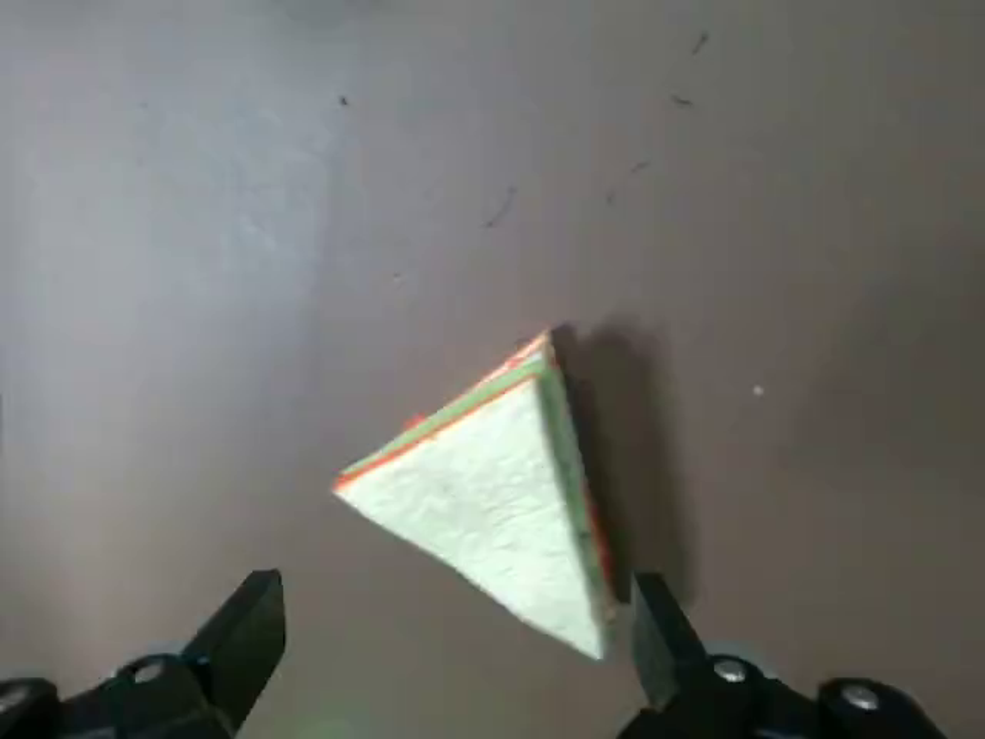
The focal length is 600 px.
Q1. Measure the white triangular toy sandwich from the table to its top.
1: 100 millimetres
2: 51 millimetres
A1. 2

